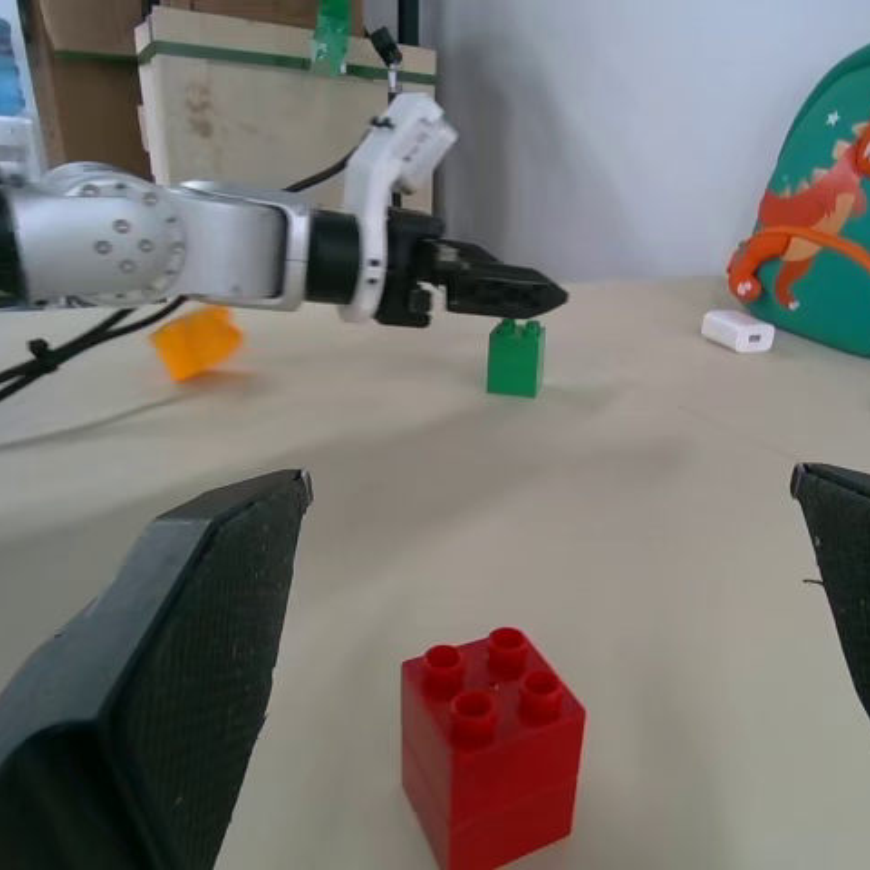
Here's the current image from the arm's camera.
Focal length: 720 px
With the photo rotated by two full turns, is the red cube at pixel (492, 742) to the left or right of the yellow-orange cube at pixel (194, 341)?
right
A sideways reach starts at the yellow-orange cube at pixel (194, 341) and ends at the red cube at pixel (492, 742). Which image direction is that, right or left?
right
